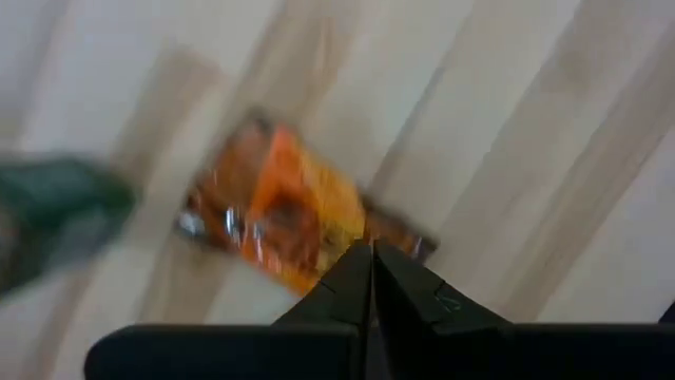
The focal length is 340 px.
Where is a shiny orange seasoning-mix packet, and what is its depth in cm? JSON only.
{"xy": [275, 207], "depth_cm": 17.7}
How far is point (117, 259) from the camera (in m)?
0.200
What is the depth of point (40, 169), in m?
0.149
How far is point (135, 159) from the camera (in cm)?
18.8
